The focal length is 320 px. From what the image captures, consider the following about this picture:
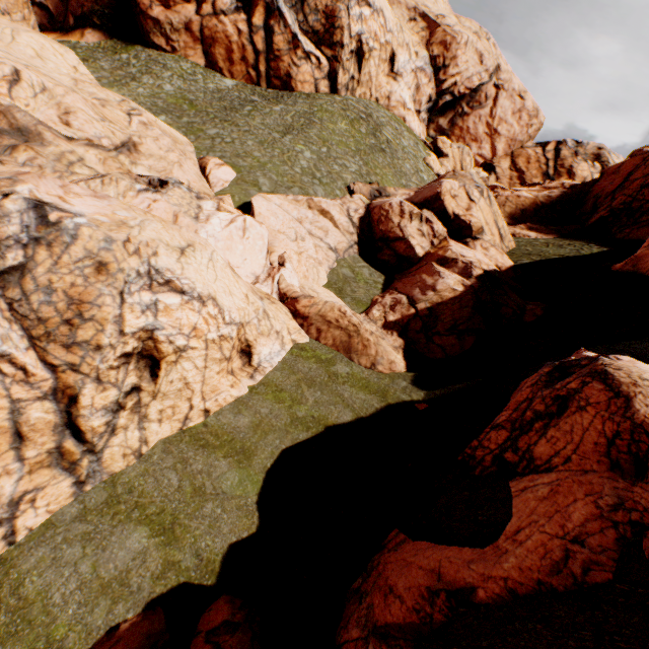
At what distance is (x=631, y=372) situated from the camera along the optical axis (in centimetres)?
806

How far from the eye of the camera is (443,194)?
25.0 metres

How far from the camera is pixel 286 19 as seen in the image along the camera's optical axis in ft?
119

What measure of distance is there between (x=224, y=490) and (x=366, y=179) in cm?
3104

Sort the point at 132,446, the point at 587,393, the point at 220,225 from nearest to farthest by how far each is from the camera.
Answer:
the point at 587,393
the point at 132,446
the point at 220,225

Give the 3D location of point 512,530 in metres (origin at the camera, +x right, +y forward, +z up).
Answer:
(4.24, 7.31, -4.65)

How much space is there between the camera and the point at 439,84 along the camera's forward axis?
2127 inches

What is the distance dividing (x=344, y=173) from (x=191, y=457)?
28727 millimetres

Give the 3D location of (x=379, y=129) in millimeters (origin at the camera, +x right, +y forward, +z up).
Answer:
(6946, 40781, 24532)

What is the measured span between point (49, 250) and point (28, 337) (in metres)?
2.48

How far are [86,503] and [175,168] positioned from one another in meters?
20.0

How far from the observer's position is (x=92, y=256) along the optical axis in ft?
31.1

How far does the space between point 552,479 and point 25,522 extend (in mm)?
13932

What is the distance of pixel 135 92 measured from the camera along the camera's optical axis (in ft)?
103

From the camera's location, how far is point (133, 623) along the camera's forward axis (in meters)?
8.12

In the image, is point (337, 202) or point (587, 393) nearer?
point (587, 393)

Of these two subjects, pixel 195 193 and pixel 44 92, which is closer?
pixel 195 193

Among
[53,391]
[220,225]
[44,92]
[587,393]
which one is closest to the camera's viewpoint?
[587,393]

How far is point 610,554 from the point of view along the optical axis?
5.82 meters

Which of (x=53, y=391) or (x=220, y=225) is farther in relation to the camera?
(x=220, y=225)

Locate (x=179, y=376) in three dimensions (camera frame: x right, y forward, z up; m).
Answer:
(-5.10, 11.45, -1.84)

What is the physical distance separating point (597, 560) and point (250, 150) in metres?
32.0

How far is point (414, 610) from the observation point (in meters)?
7.17
